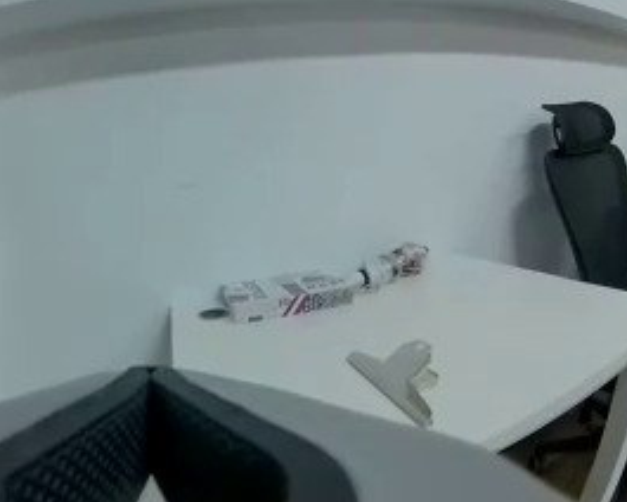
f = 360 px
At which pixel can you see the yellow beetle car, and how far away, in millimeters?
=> This photo doesn't show any yellow beetle car.
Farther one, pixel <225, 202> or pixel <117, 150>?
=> Pixel <225, 202>
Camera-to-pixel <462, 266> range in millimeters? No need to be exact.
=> 1005 mm
